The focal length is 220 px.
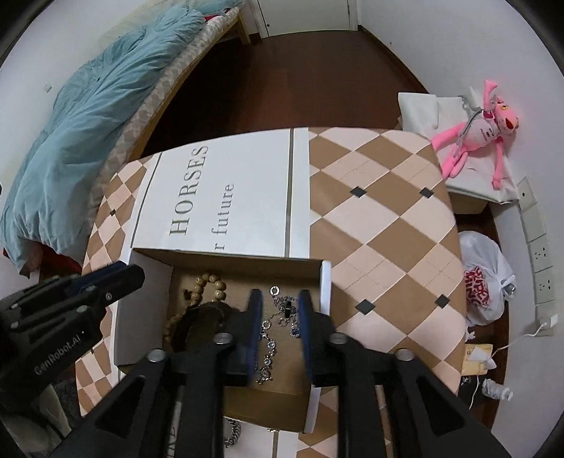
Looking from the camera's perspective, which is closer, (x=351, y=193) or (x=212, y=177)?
(x=351, y=193)

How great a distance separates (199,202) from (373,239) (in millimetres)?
208

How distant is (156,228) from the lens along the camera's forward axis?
26.2 centimetres

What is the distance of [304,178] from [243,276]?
4.98 inches

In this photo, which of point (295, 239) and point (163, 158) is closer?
point (295, 239)

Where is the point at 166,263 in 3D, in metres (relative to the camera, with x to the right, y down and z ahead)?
(-0.125, 0.035, 0.212)

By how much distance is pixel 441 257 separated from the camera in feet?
0.594

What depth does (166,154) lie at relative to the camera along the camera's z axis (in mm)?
320

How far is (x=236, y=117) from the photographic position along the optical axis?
1.002 metres

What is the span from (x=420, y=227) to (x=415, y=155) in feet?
0.334

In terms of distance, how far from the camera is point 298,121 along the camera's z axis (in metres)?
0.911

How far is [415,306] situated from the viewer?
17.1 cm

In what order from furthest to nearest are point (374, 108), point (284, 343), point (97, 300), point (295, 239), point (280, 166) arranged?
point (374, 108), point (280, 166), point (295, 239), point (284, 343), point (97, 300)

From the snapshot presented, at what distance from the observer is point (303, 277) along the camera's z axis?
0.613 feet

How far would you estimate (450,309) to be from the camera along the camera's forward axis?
159 mm

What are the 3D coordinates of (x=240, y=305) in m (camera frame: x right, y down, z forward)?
(-0.041, 0.075, 0.203)

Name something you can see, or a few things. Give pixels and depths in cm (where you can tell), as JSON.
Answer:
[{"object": "plastic bag", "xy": [484, 280]}, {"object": "blue duvet", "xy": [89, 116]}, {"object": "checkered cloth", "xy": [381, 219], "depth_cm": 21.0}, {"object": "wooden bead bracelet", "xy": [202, 281]}, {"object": "pink plush toy", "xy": [477, 134]}, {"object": "silver link bracelet", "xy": [233, 435]}]

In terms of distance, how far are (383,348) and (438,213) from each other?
0.503 ft
